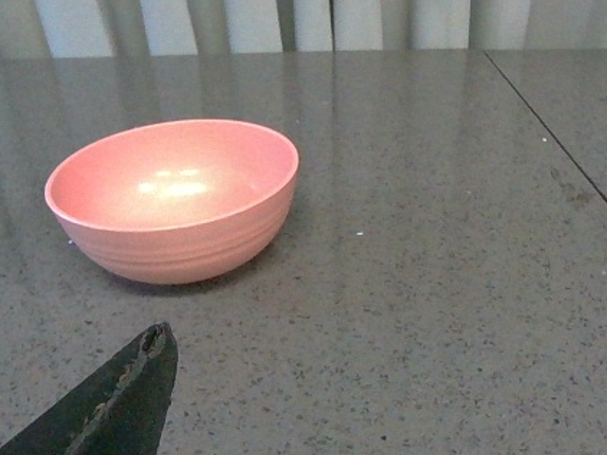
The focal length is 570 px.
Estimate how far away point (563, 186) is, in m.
0.404
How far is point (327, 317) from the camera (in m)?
0.289
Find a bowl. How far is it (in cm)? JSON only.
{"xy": [176, 200], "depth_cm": 37.3}
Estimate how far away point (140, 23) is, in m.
0.726
